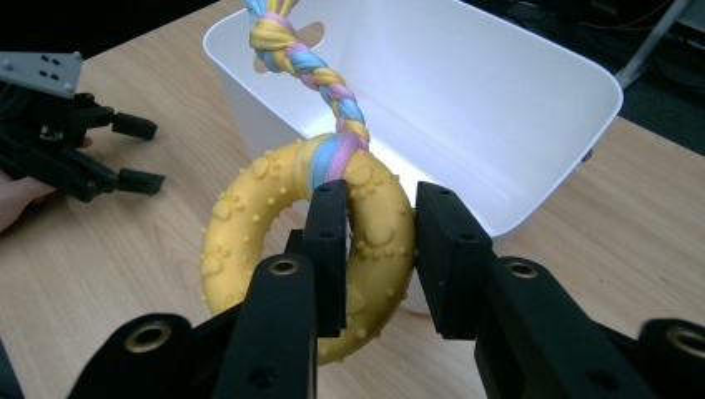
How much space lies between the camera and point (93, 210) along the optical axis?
36.0 centimetres

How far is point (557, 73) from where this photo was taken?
0.260m

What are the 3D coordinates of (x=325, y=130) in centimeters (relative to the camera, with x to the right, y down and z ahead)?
(-3.0, -7.7, 40.6)

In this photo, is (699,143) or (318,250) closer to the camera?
(318,250)

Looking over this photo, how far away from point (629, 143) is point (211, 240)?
1.507 ft

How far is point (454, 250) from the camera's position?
74mm

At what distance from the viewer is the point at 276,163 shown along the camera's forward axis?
11.1cm

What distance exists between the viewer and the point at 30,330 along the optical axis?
0.966ft

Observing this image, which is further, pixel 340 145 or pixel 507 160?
pixel 507 160

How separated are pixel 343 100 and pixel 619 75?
5.412ft

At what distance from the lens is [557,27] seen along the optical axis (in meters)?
1.592

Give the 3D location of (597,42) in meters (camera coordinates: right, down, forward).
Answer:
(1.049, -0.669, 1.529)

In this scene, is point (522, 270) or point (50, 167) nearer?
point (522, 270)

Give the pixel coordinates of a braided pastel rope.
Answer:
[321,82]

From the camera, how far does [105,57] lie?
1.666 ft

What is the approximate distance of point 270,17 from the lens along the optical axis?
0.137 meters

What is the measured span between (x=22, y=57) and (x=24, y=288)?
19.4cm

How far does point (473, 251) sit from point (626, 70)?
65.95 inches
